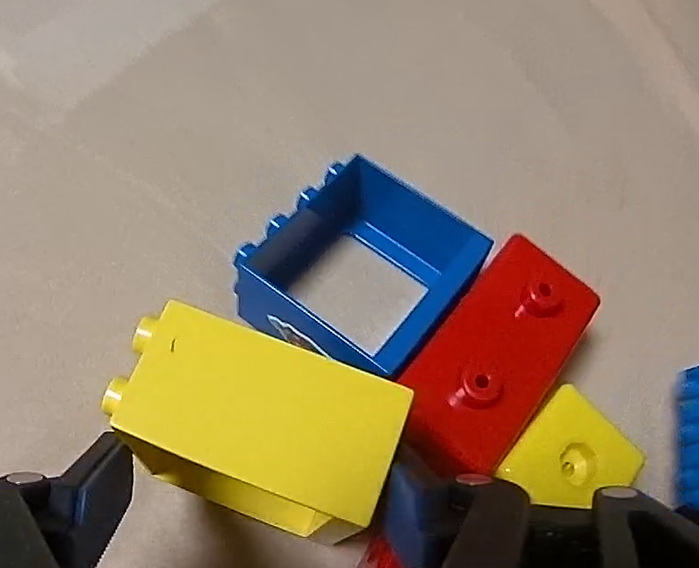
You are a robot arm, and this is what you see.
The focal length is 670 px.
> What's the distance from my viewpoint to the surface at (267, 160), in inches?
10.2
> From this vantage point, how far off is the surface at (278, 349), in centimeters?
13.3
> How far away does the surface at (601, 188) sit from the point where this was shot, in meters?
0.283
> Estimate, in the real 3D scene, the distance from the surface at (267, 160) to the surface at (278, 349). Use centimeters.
14.1
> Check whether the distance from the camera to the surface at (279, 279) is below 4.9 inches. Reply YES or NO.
NO
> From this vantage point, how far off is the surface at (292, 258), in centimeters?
22.4
